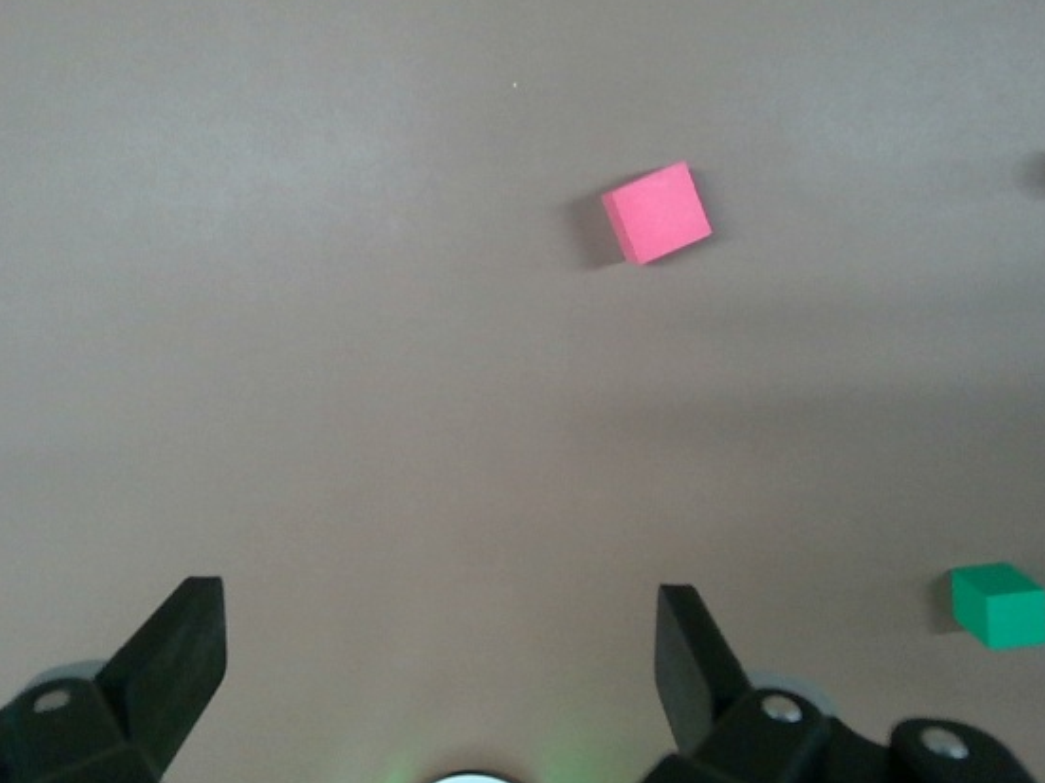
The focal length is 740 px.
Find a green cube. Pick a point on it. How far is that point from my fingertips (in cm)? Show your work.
Where the fingertips would meet: at (441, 625), depth ≈ 16.4 cm
Green cube: at (998, 600), depth ≈ 60.9 cm
Ahead = object depth − fingertip depth = 60.9 − 16.4 = 44.5 cm
Right of the fingertips ≈ 43.8 cm
Down from the fingertips ≈ 14.9 cm
Straight-line distance = √(ahead² + right² + down²) = √(44.5² + 43.8² + 14.9²) = 64.2 cm
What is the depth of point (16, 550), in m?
0.680
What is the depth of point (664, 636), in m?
0.147
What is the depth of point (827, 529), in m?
0.654
